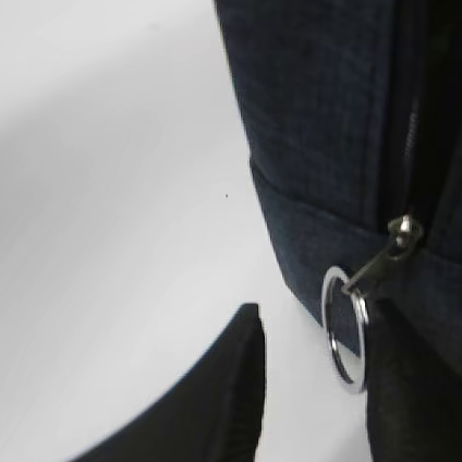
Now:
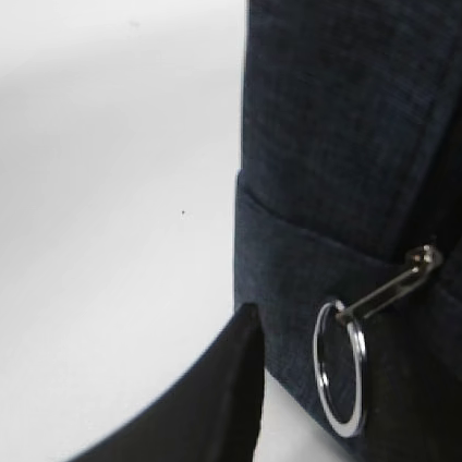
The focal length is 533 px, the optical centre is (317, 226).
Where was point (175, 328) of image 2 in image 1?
[225, 311]
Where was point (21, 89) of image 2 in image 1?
[58, 116]
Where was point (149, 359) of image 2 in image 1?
[206, 341]
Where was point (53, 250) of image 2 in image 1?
[109, 257]
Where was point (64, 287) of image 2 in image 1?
[123, 288]
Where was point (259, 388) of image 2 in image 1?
on the gripper
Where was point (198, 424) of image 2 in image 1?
on the gripper
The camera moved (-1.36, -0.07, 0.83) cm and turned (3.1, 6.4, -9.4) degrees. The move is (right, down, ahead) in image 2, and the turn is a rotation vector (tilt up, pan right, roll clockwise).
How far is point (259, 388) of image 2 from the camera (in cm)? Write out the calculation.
Match in image 1: it moves with the camera, so can't triangulate
Depth ≈ 10.9 cm
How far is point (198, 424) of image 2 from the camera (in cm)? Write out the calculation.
Match in image 1: it moves with the camera, so can't triangulate
Depth ≈ 7.4 cm
